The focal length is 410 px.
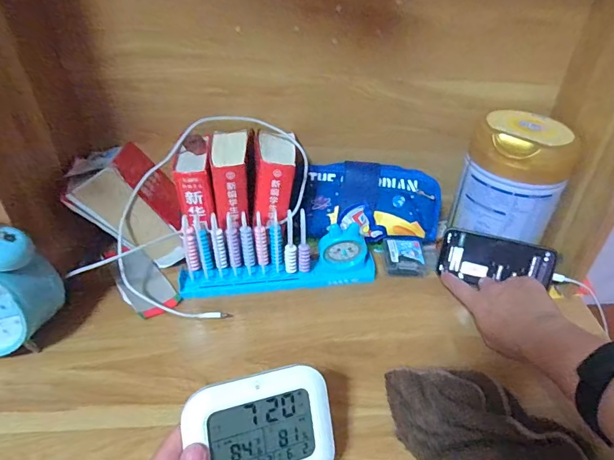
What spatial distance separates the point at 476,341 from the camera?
458 millimetres

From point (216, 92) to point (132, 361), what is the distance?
13.27 inches

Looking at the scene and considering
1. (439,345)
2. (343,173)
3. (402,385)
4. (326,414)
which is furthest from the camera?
(343,173)

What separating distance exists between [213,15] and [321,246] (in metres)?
0.30

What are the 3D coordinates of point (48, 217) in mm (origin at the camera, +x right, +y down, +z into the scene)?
(-288, -14, 509)

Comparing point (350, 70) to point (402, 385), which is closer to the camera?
point (402, 385)

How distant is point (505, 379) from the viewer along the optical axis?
0.44 m

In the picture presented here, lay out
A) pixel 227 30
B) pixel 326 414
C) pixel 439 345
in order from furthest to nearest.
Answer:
pixel 227 30
pixel 439 345
pixel 326 414

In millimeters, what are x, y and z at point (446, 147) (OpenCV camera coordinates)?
(205, -120, 578)

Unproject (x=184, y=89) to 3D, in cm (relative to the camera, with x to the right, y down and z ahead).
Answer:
(-15.2, -17.9, 54.9)

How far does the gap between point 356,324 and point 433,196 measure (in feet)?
0.68

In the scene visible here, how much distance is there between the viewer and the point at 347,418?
397 millimetres

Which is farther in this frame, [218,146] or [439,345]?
[218,146]

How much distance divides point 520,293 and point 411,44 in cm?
32.7

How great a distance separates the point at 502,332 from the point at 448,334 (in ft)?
0.24

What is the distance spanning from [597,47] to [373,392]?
47.9 cm

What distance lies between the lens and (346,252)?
0.53 metres

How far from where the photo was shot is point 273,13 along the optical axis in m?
0.49

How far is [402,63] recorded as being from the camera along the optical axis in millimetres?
513

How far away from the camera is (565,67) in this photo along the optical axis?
50.4cm

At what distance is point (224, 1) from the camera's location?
49.0cm

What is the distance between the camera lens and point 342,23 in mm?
489
